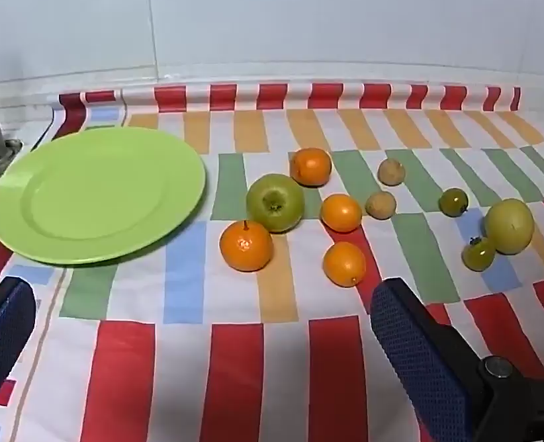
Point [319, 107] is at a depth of 21.4 inches.
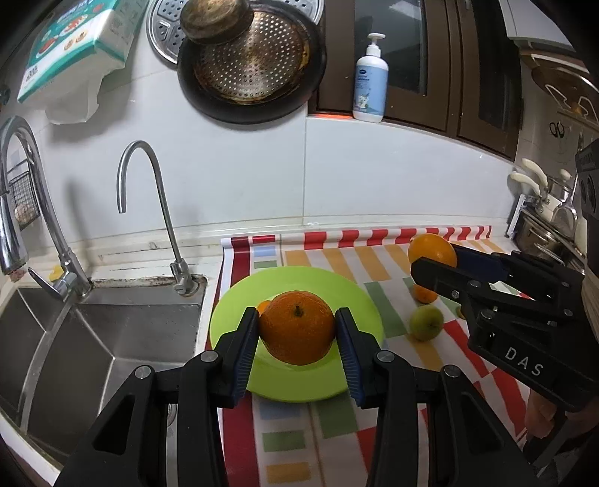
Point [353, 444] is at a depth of 6.5 inches.
